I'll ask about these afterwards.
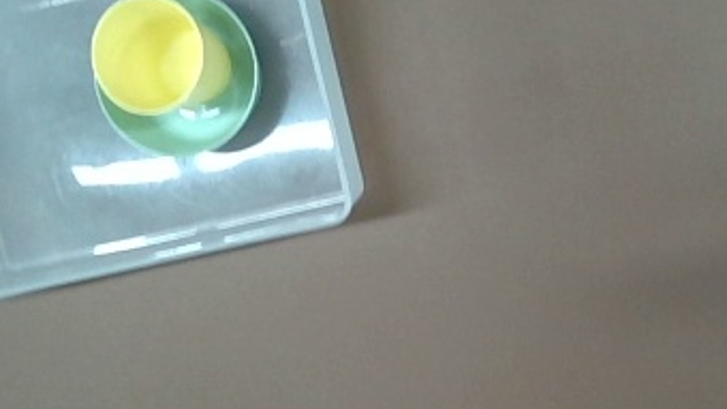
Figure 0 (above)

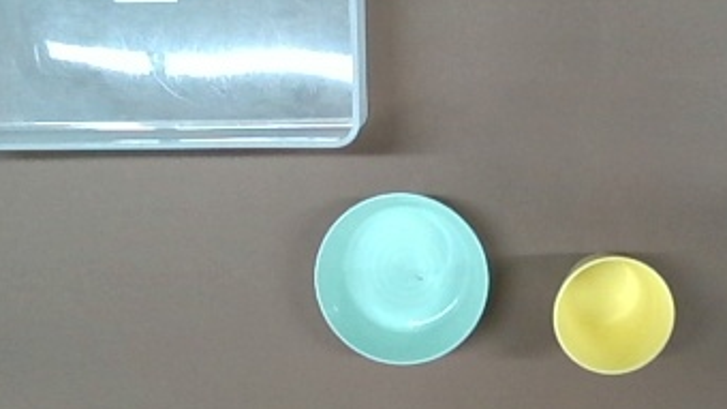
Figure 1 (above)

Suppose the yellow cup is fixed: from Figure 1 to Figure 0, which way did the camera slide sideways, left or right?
right

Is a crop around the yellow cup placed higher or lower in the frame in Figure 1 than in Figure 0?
lower

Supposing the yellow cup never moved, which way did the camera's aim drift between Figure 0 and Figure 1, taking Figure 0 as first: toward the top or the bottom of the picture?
the top

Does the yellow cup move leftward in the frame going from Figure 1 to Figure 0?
yes

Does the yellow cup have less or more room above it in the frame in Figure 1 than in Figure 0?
more

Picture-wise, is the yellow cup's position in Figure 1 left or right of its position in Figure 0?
right

